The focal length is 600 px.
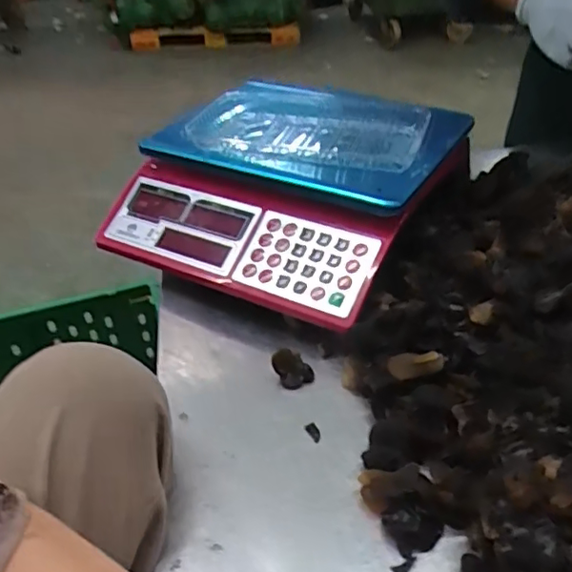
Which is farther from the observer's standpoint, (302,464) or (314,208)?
(314,208)

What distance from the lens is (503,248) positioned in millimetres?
482

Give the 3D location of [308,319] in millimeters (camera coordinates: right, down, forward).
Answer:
(20, 30, 520)

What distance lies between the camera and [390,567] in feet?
1.204

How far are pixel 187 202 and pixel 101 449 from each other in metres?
0.308

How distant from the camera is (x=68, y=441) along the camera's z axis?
0.346 m

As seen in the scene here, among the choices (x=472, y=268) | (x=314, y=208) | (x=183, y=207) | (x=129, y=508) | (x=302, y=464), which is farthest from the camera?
(x=183, y=207)

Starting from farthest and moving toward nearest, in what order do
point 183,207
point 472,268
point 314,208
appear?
1. point 183,207
2. point 314,208
3. point 472,268

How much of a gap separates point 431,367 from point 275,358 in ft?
0.407

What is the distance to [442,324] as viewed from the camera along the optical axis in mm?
466

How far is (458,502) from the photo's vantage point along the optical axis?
0.377 metres

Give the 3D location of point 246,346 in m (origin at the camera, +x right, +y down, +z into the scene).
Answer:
(-0.036, 0.055, 0.539)

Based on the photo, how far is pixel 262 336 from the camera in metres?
0.545

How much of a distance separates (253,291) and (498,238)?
21.3cm

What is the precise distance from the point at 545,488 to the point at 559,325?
0.129 m

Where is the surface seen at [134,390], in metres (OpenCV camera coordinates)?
(-0.092, 0.064, 0.364)

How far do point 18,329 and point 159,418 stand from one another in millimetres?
459

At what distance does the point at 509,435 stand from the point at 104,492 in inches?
9.89

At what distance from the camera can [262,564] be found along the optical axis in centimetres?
37.4

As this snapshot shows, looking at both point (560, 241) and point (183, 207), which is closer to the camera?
point (560, 241)

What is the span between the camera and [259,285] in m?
0.543

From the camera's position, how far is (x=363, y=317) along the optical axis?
0.495 m

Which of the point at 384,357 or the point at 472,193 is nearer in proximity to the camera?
the point at 384,357
